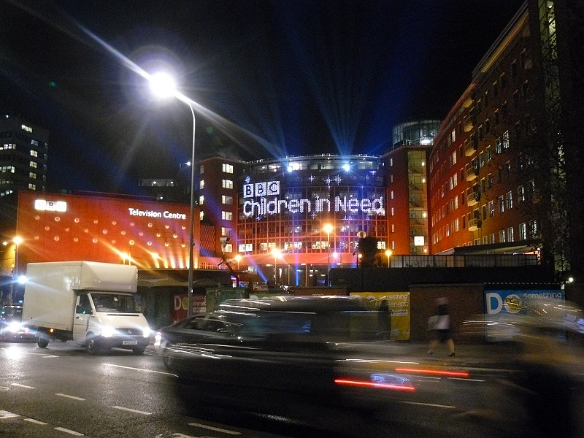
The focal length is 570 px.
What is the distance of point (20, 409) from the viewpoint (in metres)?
9.20

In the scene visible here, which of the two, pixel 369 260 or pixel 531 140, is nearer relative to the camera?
pixel 531 140

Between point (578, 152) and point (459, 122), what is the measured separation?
141 feet

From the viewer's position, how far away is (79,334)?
66.0 feet

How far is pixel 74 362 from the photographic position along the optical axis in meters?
16.7

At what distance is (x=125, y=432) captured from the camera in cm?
763

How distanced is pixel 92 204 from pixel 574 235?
56644 mm

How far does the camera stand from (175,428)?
313 inches

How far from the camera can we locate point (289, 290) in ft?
100

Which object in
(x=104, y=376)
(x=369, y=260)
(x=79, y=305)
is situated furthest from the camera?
(x=369, y=260)

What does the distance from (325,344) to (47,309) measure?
17.2 meters

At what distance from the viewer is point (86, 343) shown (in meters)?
19.7

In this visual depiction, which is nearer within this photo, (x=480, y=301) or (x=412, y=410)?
(x=412, y=410)

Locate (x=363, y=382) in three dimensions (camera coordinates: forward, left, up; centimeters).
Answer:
(749, -93, -213)

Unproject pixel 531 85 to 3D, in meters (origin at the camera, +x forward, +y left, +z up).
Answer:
(39.06, -16.33, 9.12)

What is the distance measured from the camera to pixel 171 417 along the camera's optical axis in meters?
8.68

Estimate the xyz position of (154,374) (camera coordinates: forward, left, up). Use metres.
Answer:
(14.07, 3.38, -3.81)

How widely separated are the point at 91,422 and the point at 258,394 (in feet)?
8.07

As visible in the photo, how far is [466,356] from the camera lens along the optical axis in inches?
493

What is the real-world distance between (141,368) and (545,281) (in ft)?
87.7

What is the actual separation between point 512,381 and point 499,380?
0.94 feet

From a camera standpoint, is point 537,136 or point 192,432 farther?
point 537,136

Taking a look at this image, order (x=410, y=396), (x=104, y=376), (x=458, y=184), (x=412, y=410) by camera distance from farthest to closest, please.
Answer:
1. (x=458, y=184)
2. (x=104, y=376)
3. (x=412, y=410)
4. (x=410, y=396)
